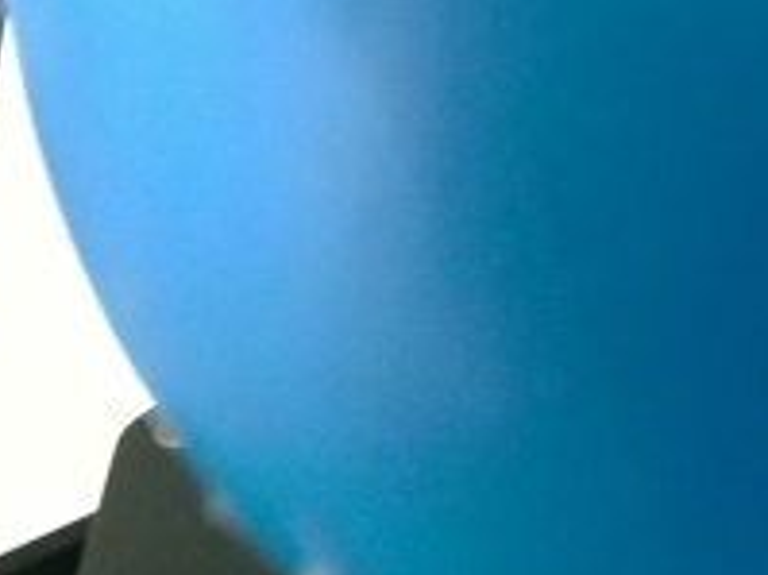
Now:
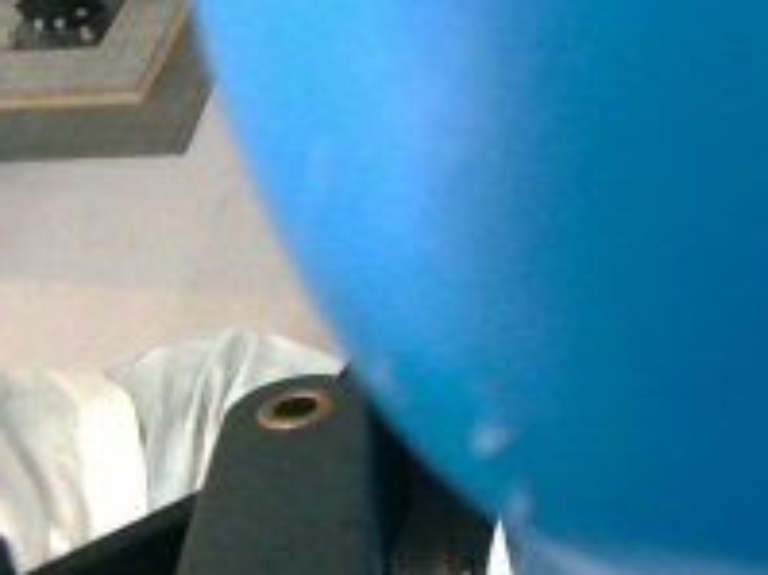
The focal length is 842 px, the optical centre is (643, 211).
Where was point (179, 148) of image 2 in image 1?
out of view
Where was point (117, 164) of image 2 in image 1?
out of view
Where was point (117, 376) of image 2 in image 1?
out of view
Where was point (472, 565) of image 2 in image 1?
out of view
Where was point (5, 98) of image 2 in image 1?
out of view
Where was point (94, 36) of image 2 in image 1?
out of view
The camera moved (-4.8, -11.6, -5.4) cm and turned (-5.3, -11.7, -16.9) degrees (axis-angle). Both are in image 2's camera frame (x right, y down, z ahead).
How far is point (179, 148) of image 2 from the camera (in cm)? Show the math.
In image 1: out of view, so can't triangulate
Estimated depth: about 130.4 cm
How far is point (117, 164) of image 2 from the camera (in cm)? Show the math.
In image 1: out of view, so can't triangulate
Estimated depth: about 129.5 cm
